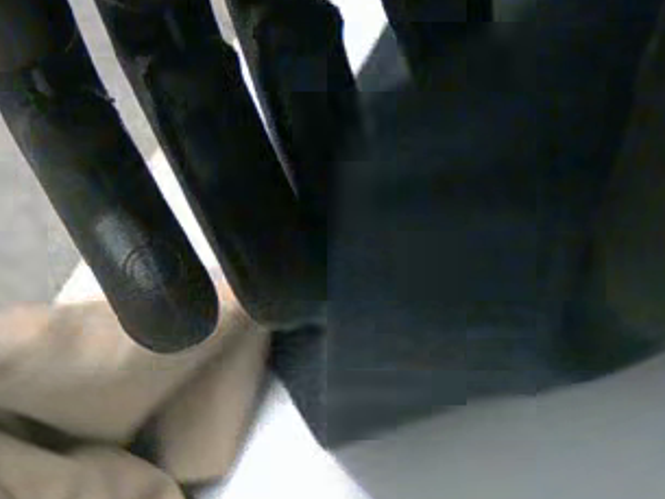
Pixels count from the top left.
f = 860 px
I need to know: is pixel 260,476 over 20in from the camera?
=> no
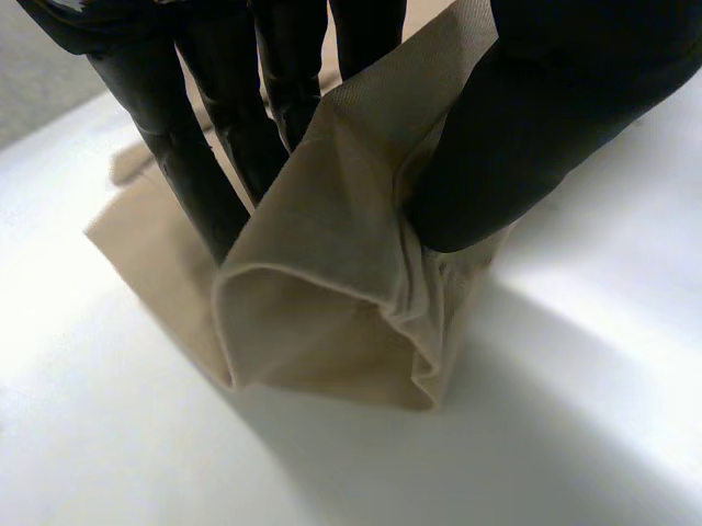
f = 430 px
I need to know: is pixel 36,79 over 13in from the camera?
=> yes
